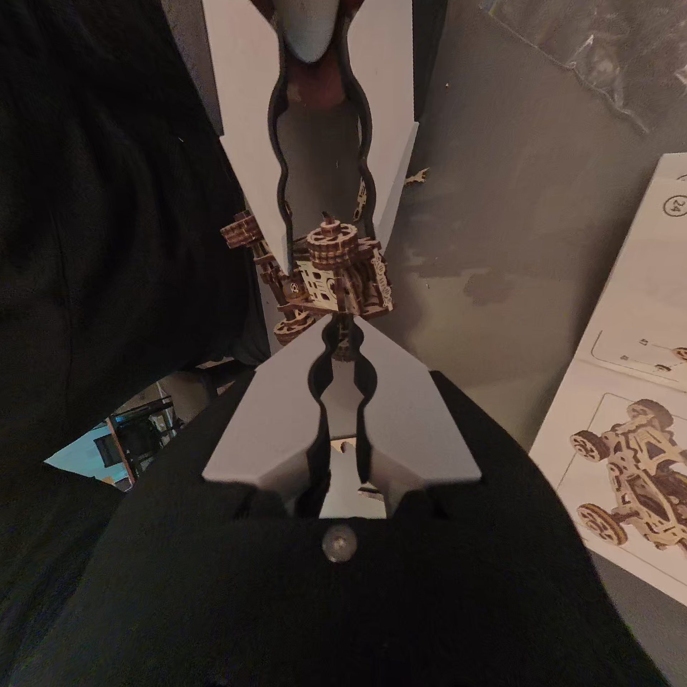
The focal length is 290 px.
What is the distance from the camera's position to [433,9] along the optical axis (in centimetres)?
10.4

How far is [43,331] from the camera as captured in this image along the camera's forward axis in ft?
0.776

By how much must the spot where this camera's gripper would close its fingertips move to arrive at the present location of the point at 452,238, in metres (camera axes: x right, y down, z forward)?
(0.066, -0.049, 0.024)

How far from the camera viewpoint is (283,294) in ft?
0.567

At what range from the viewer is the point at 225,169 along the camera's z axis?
334 mm

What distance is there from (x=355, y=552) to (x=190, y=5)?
16.6 centimetres

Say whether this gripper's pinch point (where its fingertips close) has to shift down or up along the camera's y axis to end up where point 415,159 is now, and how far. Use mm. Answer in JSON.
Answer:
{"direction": "up", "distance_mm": 99}

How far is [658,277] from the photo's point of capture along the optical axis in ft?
0.329

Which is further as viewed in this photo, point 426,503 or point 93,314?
point 93,314

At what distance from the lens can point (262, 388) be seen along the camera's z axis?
0.287ft

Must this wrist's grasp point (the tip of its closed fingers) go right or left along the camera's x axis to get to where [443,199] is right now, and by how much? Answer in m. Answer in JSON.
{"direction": "right", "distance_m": 0.060}

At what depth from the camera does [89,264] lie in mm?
249

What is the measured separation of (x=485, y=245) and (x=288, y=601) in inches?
6.99

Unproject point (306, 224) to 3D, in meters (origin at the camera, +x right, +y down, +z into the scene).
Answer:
(-0.034, -0.109, 0.265)

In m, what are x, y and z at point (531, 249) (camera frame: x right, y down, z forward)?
(0.097, -0.049, 0.150)

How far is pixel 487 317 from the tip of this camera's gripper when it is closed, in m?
0.089

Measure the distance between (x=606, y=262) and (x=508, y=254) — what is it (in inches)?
1.62

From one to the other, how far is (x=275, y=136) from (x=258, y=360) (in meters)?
0.380

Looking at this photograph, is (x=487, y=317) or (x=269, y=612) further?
(x=487, y=317)

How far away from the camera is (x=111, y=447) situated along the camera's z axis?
3.205 m

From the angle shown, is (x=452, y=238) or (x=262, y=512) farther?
(x=452, y=238)

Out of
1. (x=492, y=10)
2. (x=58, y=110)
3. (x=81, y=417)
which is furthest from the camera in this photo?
(x=81, y=417)

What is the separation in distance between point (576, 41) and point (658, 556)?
0.724 feet

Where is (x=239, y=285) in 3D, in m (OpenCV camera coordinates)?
(-0.134, -0.075, 0.373)

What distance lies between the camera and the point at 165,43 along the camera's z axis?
0.275 m

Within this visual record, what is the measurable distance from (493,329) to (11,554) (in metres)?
0.385

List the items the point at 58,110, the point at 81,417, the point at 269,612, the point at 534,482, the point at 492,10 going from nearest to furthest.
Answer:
the point at 269,612 < the point at 534,482 < the point at 492,10 < the point at 58,110 < the point at 81,417
